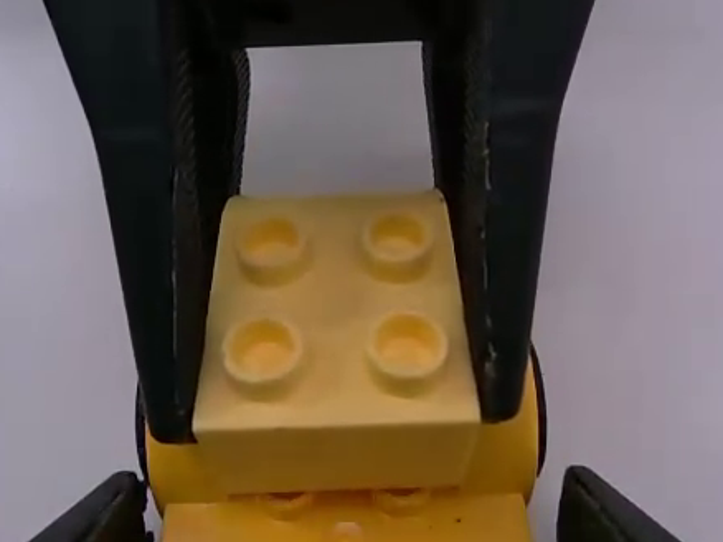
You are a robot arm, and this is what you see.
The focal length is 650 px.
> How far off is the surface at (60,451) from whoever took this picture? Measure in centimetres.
Approx. 11.8 centimetres
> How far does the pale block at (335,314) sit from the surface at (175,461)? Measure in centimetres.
Approx. 3.1 centimetres
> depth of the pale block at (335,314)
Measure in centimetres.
Approx. 8.2 centimetres
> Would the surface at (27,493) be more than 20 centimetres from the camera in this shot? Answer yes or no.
No
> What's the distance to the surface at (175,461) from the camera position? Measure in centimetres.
Approx. 8.9 centimetres
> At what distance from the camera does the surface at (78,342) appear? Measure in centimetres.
Approx. 13.4 centimetres
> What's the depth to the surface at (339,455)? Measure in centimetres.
Approx. 7.8 centimetres
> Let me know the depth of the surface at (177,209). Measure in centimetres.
Approx. 7.1 centimetres
